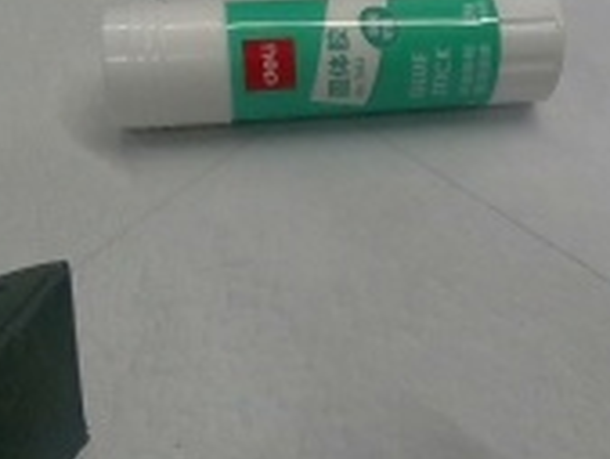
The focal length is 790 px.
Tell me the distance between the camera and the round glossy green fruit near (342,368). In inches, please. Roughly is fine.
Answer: Round glossy green fruit not visible.
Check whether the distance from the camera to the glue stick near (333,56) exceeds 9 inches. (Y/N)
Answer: N.
